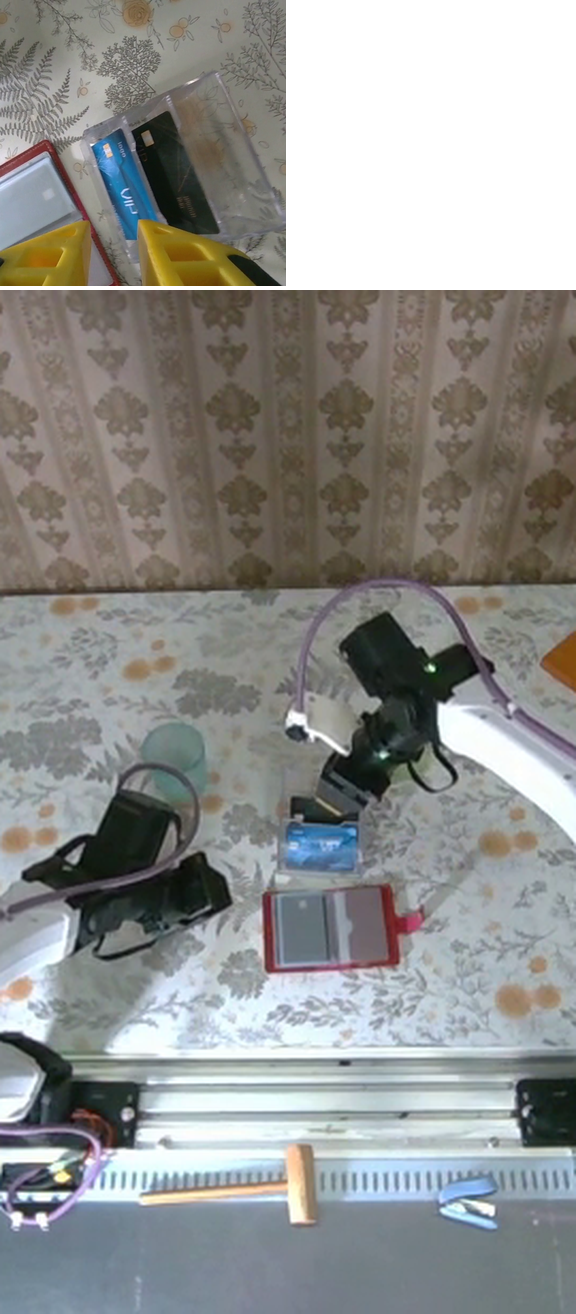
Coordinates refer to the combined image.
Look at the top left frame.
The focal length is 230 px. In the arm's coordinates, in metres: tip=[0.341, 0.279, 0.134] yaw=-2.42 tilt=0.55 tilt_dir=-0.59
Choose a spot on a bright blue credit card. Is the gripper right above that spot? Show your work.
Bright blue credit card: at (124, 185)
Spot straight below the gripper: (130, 199)
Error right in the image ≈ -0.004 m
Error up in the image ≈ 0.010 m
Image right, in the arm's axes = (cos(yaw), sin(yaw)) = (cos(-2.42), sin(-2.42)) = (-0.751, -0.661)
Image up, in the arm's axes = (-sin(yaw), cos(yaw)) = (0.661, -0.751)
Move = error right × image right + error up × image up = -0.004 × (-0.751, -0.661) + 0.010 × (0.661, -0.751) = (0.010, -0.005) m
Target = tip + move = (0.341, 0.279) + (0.010, -0.005) = (0.351, 0.274) m
Distance to move = √(0.010² + (-0.005)²) = 0.011 m
Lined up (within 0.02 m)? 0.011 < 0.02, so yes
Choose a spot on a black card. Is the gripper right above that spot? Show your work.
Black card: at (175, 173)
Spot straight below the gripper: (130, 199)
Error right in the image ≈ 0.033 m
Error up in the image ≈ 0.019 m
Image right, in the arm's axes = (cos(yaw), sin(yaw)) = (cos(-2.42), sin(-2.42)) = (-0.751, -0.661)
Image up, in the arm's axes = (-sin(yaw), cos(yaw)) = (0.661, -0.751)
Move = error right × image right + error up × image up = 0.033 × (-0.751, -0.661) + 0.019 × (0.661, -0.751) = (-0.012, -0.036) m
Target = tip + move = (0.341, 0.279) + (-0.012, -0.036) = (0.329, 0.243) m
Distance to move = √((-0.012)² + (-0.036)²) = 0.038 m
Lined up (within 0.02 m)? 0.038 ≥ 0.02, so no
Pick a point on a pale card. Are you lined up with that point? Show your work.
Pale card: at (23, 199)
Spot straight below the gripper: (130, 199)
Error right in the image ≈ -0.102 m
Error up in the image ≈ -0.006 m
Image right, in the arm's axes = (cos(yaw), sin(yaw)) = (cos(-2.42), sin(-2.42)) = (-0.751, -0.661)
Image up, in the arm's axes = (-sin(yaw), cos(yaw)) = (0.661, -0.751)
Move = error right × image right + error up × image up = -0.102 × (-0.751, -0.661) + (-0.006) × (0.661, -0.751) = (0.073, 0.072) m
Target = tip + move = (0.341, 0.279) + (0.073, 0.072) = (0.414, 0.351) m
Distance to move = √(0.073² + 0.072²) = 0.103 m
Lined up (within 0.02 m)? 0.103 ≥ 0.02, so no
